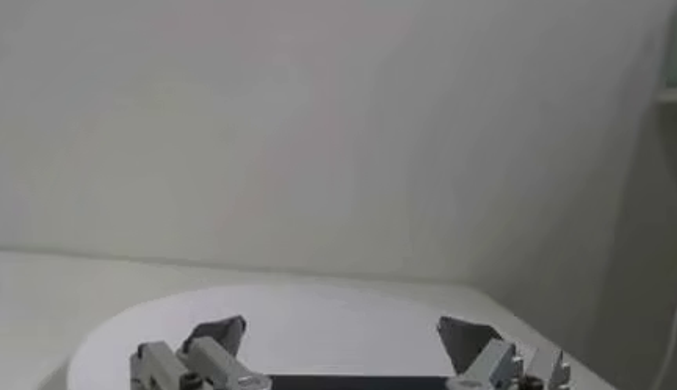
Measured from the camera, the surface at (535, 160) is 708 mm away.
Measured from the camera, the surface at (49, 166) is 611 mm away.
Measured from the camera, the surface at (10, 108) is 597 mm away.
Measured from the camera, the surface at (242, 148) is 643 mm away.
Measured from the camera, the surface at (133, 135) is 621 mm away.
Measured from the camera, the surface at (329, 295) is 505 mm away.
